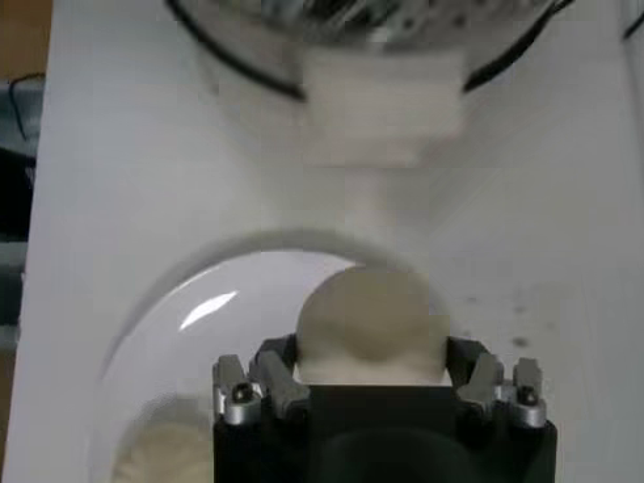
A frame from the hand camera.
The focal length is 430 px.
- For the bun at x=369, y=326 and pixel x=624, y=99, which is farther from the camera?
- Between the bun at x=369, y=326 and pixel x=624, y=99, the object deeper in the scene is pixel x=624, y=99.
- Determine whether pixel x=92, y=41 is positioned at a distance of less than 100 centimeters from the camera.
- Yes.
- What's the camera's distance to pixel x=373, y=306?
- The scene depth at pixel x=373, y=306 is 23.1 centimeters.
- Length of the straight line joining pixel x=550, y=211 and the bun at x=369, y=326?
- The distance from pixel x=550, y=211 to the bun at x=369, y=326 is 28.0 centimeters.
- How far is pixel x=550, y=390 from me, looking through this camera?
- The range from the camera to pixel x=550, y=390 is 38.0 centimeters.
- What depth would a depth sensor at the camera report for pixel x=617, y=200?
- The distance from the camera to pixel x=617, y=200 comes out to 41.0 centimeters.
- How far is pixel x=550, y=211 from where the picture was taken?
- Pixel x=550, y=211 lies at roughly 40.9 centimeters from the camera.
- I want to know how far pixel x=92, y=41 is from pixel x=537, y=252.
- distance from pixel x=92, y=41 to pixel x=537, y=252 is roughly 48.4 centimeters
